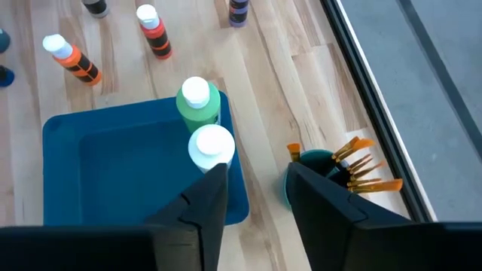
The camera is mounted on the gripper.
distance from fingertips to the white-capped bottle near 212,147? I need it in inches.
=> About 5.1 inches from the white-capped bottle near 212,147.
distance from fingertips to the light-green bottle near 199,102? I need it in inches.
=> About 6.2 inches from the light-green bottle near 199,102.
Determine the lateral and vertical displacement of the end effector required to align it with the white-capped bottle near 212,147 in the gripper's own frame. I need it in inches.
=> Shift 1.4 inches to the left and 1.5 inches down.
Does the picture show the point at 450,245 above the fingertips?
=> No.
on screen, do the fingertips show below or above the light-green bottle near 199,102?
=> In the 2D image, the fingertips are below the light-green bottle near 199,102.
